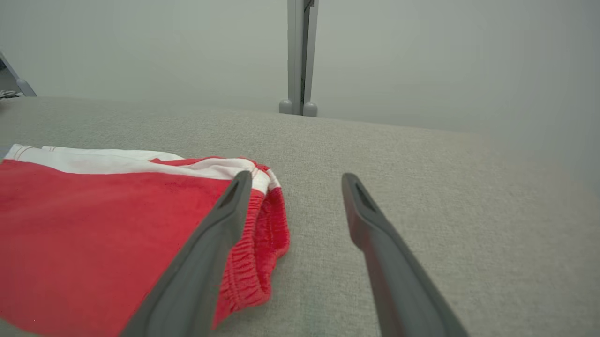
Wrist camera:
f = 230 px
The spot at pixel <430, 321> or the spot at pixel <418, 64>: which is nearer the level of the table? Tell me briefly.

The one that's lower is the spot at pixel <418, 64>.

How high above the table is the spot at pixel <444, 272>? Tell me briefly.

The spot at pixel <444, 272> is 0.0 cm above the table.

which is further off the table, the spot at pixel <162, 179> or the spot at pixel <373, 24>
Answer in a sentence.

Of the spot at pixel <162, 179> and the spot at pixel <373, 24>, the spot at pixel <373, 24> is higher.

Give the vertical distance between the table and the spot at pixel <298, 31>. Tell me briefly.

The spot at pixel <298, 31> is 6.1 cm above the table.

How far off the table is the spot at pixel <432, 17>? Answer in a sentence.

Relative to the table, the height of the spot at pixel <432, 17> is 11.2 cm.

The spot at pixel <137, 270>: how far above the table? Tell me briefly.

The spot at pixel <137, 270> is 1.8 cm above the table.

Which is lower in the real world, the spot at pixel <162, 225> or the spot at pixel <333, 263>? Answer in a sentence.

Of the spot at pixel <162, 225> and the spot at pixel <333, 263>, the spot at pixel <333, 263> is lower.

